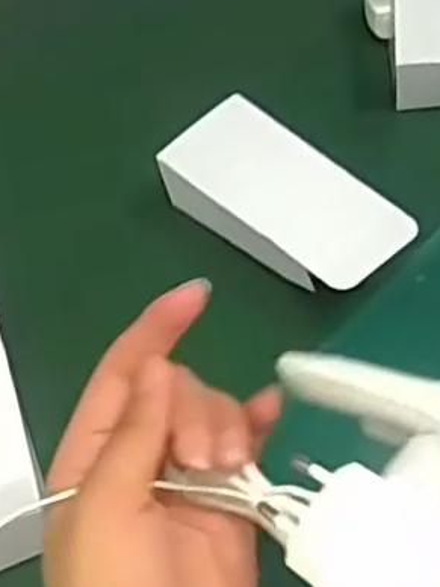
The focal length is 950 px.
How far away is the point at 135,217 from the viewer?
58.0 centimetres

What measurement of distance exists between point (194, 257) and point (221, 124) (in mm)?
82

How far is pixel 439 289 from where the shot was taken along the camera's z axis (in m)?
0.505

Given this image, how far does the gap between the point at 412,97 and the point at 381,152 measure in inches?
1.59

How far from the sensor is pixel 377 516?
0.269 m

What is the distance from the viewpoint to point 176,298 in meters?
0.310

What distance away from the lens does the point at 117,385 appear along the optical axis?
0.314 meters

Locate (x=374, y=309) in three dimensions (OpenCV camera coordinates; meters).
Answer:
(0.084, 0.008, 0.510)

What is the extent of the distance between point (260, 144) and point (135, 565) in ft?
0.980

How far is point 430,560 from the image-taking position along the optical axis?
0.862ft

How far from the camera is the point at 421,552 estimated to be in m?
0.263

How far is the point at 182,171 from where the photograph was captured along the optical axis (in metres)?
0.518

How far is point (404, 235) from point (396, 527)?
23.7 cm

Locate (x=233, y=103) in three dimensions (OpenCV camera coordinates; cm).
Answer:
(0.8, -11.1, 54.6)

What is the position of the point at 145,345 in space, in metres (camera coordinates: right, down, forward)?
(-0.024, 0.017, 0.312)

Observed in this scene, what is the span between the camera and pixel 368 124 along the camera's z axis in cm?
59.9
